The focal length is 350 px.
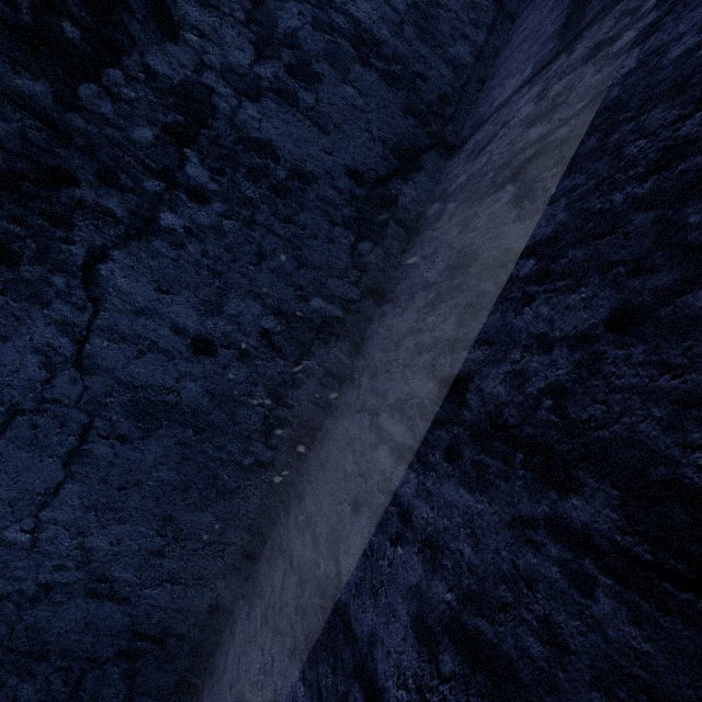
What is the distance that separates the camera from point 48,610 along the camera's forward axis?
2.31 metres

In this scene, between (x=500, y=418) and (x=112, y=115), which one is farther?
(x=112, y=115)

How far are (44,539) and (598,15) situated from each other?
4.58 m

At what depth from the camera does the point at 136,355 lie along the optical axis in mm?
2475

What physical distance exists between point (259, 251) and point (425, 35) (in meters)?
2.53

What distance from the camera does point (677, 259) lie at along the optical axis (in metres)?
0.90

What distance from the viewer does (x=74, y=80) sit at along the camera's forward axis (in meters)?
2.27

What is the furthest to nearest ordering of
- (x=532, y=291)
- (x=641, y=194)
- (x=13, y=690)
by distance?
1. (x=13, y=690)
2. (x=532, y=291)
3. (x=641, y=194)

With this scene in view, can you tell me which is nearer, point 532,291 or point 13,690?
point 532,291

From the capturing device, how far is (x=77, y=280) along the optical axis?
7.76 feet

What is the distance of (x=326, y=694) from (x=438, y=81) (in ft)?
14.1

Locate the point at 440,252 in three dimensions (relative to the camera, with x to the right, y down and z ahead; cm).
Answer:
(60, -66, 235)

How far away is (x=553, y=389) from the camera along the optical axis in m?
1.04

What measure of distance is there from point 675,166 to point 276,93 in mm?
2750

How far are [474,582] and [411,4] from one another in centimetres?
430

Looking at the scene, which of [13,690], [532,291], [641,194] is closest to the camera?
[641,194]

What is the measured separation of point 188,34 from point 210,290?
1.87 m

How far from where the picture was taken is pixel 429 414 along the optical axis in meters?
1.56

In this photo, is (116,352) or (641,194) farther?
(116,352)

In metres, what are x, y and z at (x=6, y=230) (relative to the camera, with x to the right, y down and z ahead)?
(-2.19, -0.76, 2.22)

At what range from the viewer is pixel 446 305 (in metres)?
1.91

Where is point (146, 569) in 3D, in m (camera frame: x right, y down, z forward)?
(-1.44, 1.54, 2.47)

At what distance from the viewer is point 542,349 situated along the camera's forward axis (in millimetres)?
1155
